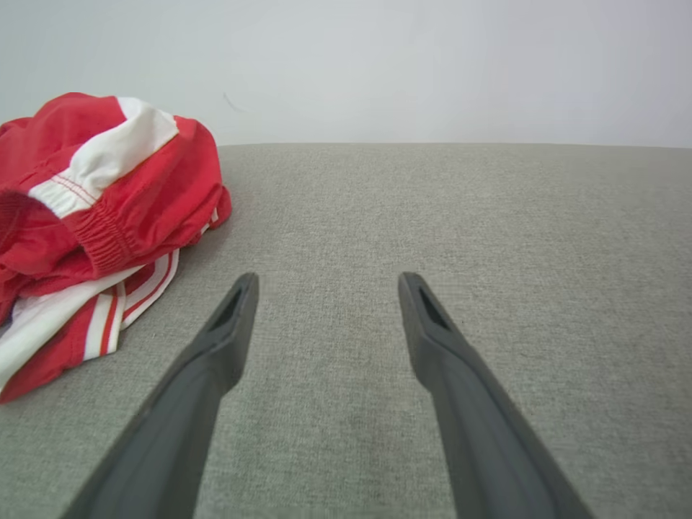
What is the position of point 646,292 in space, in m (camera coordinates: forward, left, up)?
(0.207, -0.176, -0.019)

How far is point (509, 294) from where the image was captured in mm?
208

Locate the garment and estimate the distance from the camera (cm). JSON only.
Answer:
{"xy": [78, 215], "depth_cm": 14.6}

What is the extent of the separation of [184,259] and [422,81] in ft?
1.57

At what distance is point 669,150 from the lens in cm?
38.8

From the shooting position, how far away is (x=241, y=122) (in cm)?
60.9

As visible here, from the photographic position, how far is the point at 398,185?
0.31 metres

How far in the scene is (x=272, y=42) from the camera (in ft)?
1.78

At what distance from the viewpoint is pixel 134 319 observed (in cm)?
20.0

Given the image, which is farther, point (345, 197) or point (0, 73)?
point (0, 73)

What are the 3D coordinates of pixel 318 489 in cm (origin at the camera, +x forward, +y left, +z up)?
(14.1, 1.2, -9.8)

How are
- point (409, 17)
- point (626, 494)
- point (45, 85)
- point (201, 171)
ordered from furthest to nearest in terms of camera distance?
point (45, 85)
point (409, 17)
point (201, 171)
point (626, 494)

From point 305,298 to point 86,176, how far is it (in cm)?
12.8

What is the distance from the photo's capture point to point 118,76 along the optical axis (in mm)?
581

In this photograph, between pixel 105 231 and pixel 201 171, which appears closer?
pixel 105 231

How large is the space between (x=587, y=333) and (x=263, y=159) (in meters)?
0.33

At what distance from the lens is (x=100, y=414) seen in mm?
161

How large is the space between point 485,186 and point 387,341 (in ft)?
0.61
